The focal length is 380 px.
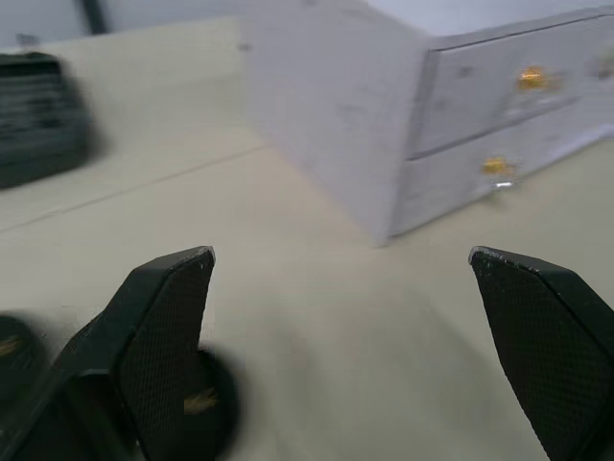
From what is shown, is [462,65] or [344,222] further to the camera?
[344,222]

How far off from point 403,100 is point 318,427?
0.142m

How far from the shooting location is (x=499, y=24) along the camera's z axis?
0.169m

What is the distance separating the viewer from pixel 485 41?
0.554 ft

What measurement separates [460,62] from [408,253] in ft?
0.335

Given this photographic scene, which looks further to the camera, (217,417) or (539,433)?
(217,417)

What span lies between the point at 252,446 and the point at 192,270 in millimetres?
95

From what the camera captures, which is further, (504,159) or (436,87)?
(504,159)

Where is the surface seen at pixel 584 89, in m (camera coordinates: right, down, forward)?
(0.195, -0.095, 0.259)

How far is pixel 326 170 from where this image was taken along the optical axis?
0.248 metres

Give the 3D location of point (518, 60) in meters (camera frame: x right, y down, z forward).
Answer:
(0.110, -0.086, 0.192)

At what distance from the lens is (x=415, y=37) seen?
153 millimetres

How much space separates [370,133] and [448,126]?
1.57 inches

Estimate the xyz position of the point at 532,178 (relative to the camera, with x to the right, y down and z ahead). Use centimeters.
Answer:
(16.9, -3.6, 27.7)

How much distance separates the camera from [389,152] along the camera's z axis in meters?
0.190

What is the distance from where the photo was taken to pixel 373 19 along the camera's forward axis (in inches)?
6.47

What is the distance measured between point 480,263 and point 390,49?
0.109 metres

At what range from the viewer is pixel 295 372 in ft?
0.539

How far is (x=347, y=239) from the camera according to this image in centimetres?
23.0

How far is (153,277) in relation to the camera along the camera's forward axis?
0.071 m

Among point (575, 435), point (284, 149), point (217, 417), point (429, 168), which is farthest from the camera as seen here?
point (284, 149)

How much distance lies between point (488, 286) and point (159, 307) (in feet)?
0.251

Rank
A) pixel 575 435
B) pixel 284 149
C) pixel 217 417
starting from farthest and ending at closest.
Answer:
pixel 284 149, pixel 217 417, pixel 575 435
